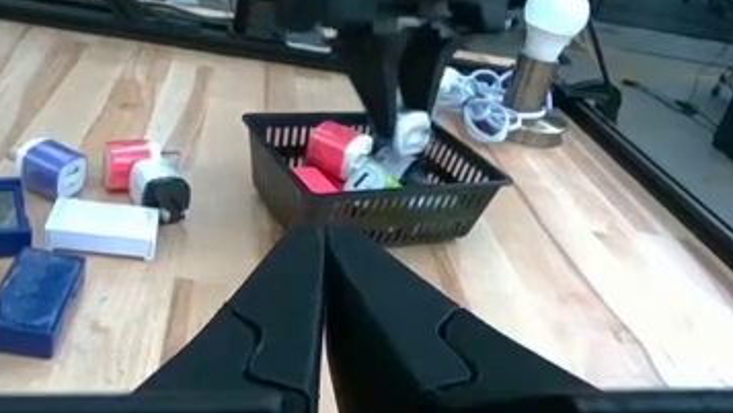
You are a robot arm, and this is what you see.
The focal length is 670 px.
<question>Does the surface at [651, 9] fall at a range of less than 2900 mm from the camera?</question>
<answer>no</answer>
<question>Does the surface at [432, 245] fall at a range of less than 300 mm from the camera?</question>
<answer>no</answer>
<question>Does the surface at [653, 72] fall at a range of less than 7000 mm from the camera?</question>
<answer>yes</answer>
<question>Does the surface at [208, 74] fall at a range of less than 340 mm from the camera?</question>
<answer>no</answer>
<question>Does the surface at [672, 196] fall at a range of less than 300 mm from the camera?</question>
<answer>no</answer>
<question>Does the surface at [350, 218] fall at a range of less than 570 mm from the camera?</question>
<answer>yes</answer>
